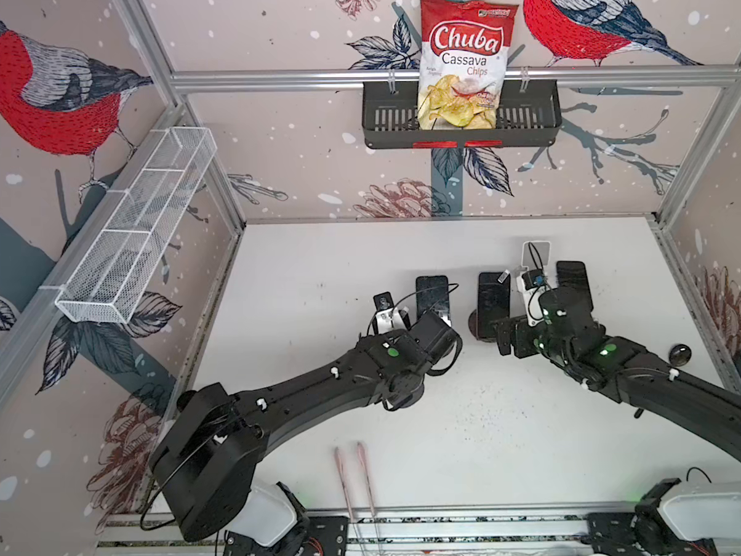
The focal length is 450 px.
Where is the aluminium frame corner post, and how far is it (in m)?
(218, 173), 1.144 m
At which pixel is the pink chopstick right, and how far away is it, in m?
(360, 447), 0.831 m
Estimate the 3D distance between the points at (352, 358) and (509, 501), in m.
0.443
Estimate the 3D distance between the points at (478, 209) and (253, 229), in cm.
62.7
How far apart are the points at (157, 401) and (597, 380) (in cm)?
85.2
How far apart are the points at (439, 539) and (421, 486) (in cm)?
8.7
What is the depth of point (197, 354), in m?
1.034
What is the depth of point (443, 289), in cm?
93.8
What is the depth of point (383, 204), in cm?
124.5
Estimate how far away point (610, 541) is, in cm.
73.6
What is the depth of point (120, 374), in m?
0.815
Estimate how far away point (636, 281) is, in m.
1.100
